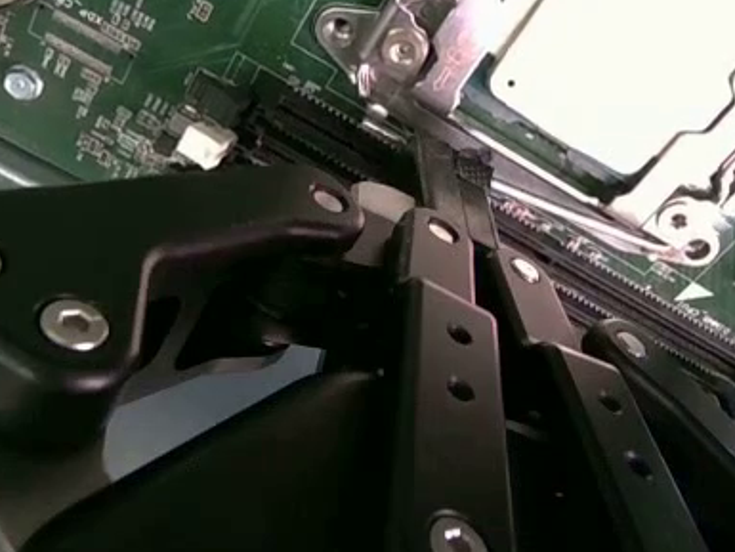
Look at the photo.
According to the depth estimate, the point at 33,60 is 6.2 inches from the camera.
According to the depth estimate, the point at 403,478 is 2.7 inches from the camera.
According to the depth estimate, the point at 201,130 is 5.7 inches from the camera.
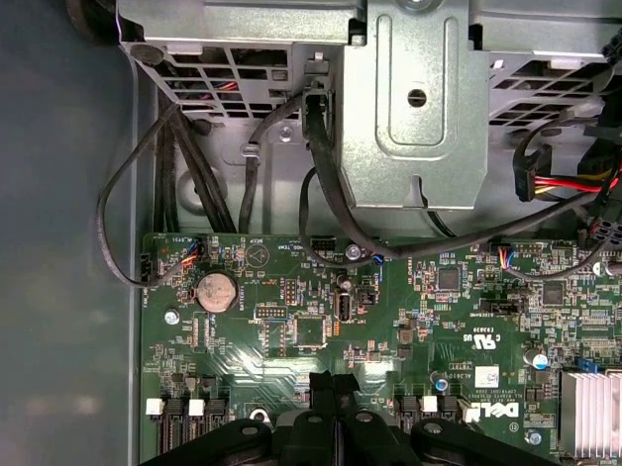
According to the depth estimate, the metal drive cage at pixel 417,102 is 5.0 inches from the camera.
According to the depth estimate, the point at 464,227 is 8.8 inches from the camera.
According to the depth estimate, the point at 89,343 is 6.2 inches from the camera.
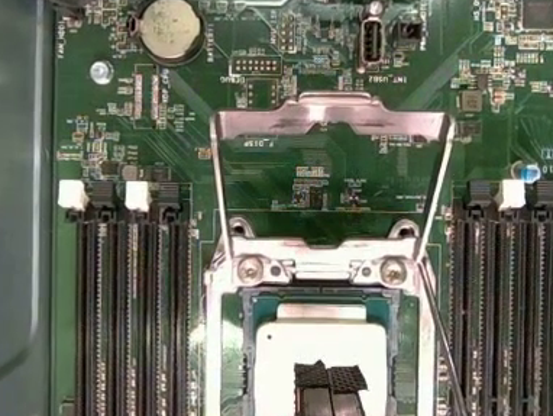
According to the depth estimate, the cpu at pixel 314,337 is 7.3 inches from the camera.
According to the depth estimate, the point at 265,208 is 7.6 inches from the camera.
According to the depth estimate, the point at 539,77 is 7.3 inches from the camera.
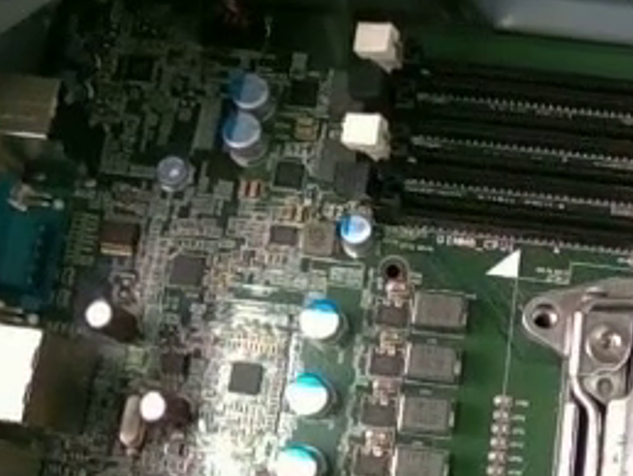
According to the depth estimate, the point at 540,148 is 8.0 inches from the camera.
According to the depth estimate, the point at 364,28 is 7.8 inches from the camera.
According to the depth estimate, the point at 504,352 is 7.7 inches from the camera.
